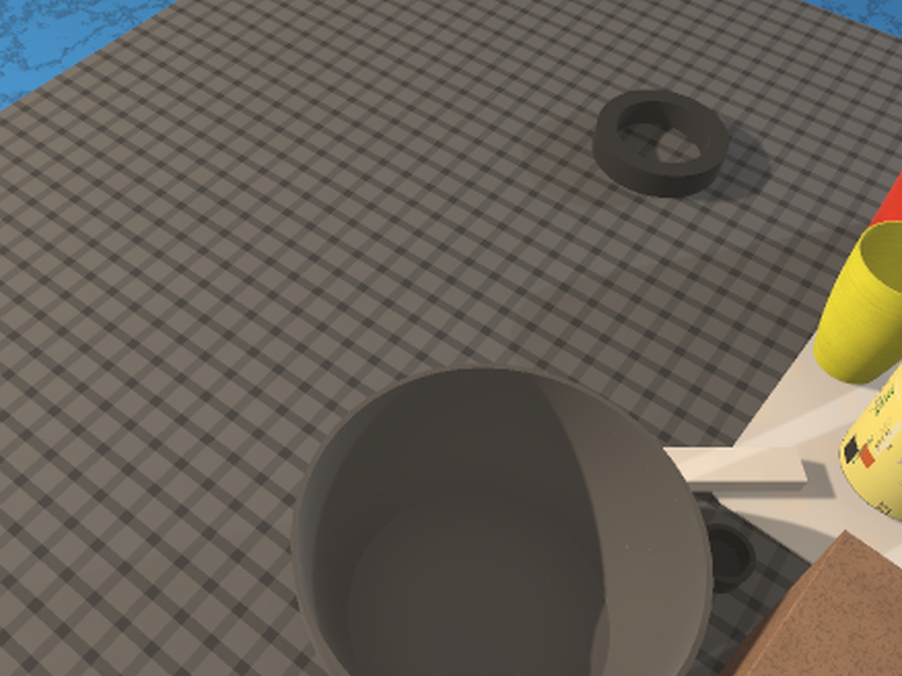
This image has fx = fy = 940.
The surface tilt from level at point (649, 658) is 74°.
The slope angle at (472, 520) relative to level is 0°.
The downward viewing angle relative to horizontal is 53°.
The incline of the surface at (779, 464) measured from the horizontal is 0°.
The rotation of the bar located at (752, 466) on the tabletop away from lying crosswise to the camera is 4°.
